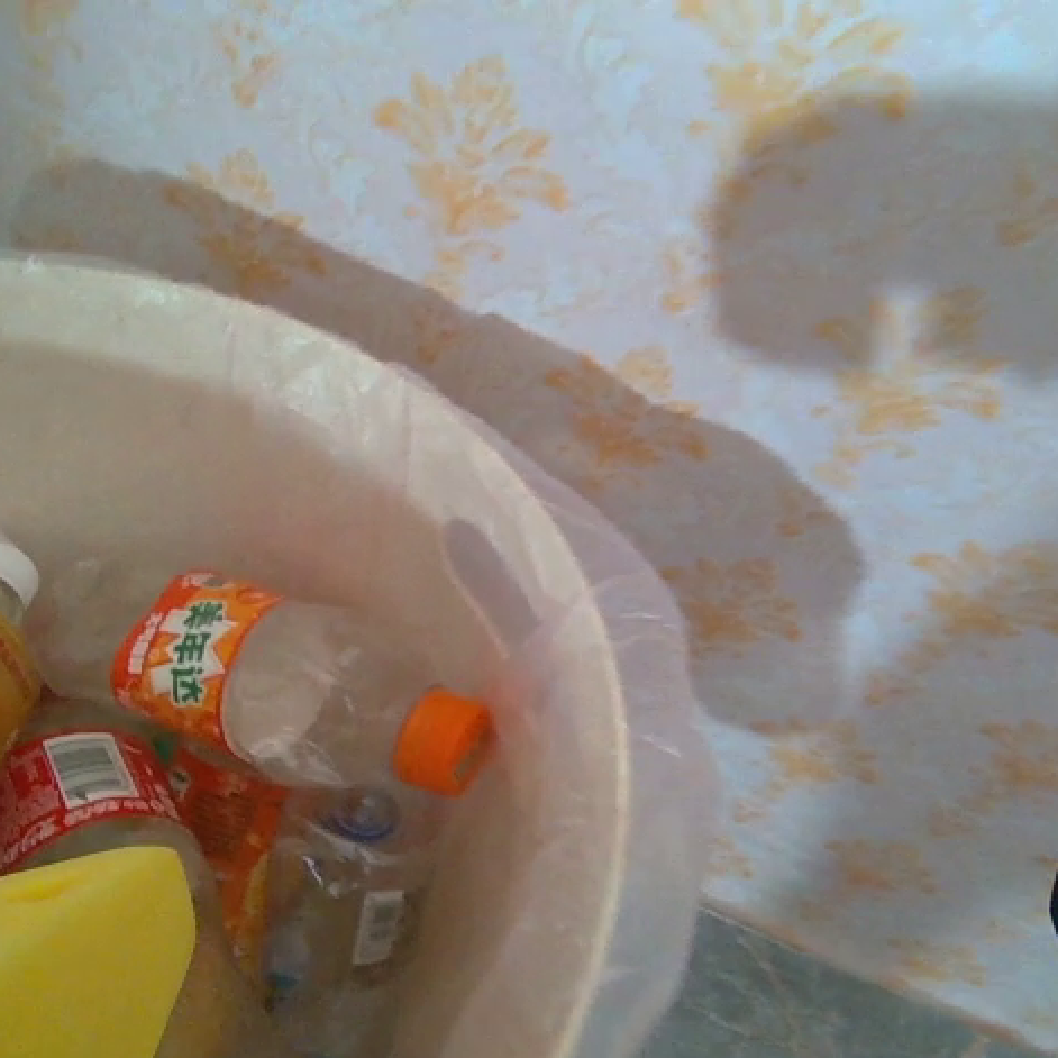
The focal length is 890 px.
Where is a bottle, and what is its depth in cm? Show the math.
Location: (286, 683)
Edges: (232, 751), (295, 599)
Span in the image = sqrt((295 - 232)^2 + (751 - 599)^2) = 165 px
Actual span ≈ 5.0 cm
Distance = focal length * actual span / span in the image = 890 * 5.0 / 165 = 27.0 cm
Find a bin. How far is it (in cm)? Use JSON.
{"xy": [90, 409], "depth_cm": 26.3}
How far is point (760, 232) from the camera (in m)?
0.245
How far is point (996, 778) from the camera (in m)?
0.370
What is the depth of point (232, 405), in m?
0.269
